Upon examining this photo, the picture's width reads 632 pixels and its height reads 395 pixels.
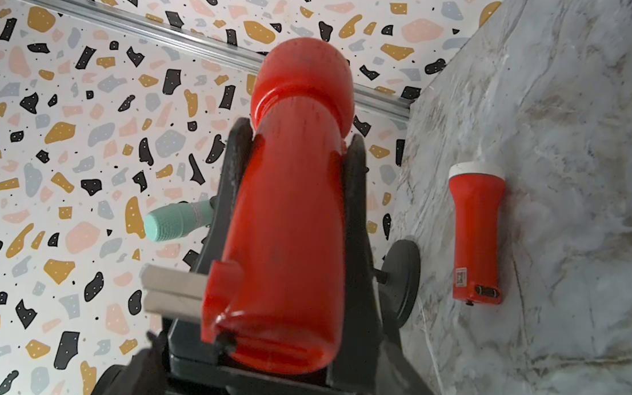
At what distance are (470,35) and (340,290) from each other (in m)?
0.608

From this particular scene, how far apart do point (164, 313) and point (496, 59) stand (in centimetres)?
48.2

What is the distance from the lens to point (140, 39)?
0.766 meters

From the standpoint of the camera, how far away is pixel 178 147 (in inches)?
29.37

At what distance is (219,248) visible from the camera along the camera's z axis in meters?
0.131

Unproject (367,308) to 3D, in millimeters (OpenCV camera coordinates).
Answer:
(16, 33, 134)

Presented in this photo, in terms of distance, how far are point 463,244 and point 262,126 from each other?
28.5 centimetres

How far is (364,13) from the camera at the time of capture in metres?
0.611

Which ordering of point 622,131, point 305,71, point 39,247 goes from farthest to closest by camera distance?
1. point 39,247
2. point 622,131
3. point 305,71

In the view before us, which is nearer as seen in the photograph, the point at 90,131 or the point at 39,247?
the point at 39,247

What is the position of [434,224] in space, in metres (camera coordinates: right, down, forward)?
(0.148, 0.029, 0.529)

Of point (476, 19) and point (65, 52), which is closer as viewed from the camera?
point (476, 19)

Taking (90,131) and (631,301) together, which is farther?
(90,131)

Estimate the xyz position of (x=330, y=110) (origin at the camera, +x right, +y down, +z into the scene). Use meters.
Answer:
(0.005, -0.033, 0.154)

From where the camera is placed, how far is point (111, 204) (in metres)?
0.707

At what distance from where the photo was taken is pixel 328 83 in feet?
0.510

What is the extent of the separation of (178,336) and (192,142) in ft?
2.177

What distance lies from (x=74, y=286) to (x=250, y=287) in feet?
2.374

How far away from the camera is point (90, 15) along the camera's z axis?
2.420 ft

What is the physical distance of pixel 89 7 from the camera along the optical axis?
2.408 ft

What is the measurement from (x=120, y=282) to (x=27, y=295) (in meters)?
0.166

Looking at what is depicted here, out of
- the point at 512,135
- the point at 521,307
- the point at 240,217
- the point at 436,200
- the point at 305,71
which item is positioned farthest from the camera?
the point at 436,200

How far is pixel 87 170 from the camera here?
710 mm
